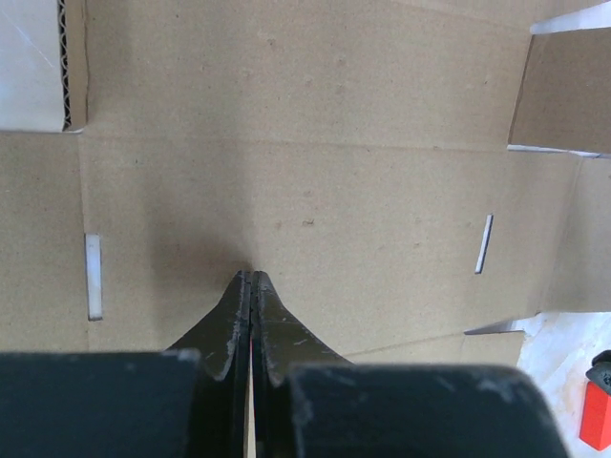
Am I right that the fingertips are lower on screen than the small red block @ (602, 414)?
no
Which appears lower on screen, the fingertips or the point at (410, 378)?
the point at (410, 378)
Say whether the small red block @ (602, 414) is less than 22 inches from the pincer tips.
yes
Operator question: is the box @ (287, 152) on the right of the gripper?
yes
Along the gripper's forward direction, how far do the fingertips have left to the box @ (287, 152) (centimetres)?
3.4 centimetres
